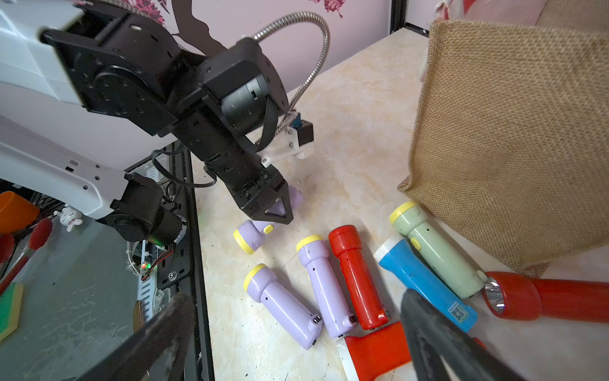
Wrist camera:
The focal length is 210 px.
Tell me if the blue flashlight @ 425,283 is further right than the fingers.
yes
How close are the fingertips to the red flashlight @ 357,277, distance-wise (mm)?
around 212 mm
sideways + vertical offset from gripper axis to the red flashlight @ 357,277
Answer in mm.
right: 78 mm; down: 141 mm
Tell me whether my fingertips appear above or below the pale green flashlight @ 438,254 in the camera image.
below
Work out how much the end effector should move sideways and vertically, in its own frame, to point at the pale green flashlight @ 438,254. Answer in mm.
right: 178 mm; down: 108 mm
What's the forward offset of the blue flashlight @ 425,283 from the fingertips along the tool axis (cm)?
around 11.9 cm
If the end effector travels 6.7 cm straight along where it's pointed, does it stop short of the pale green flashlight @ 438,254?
yes
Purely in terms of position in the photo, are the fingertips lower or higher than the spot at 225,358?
higher
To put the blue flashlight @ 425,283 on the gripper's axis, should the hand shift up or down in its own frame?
down
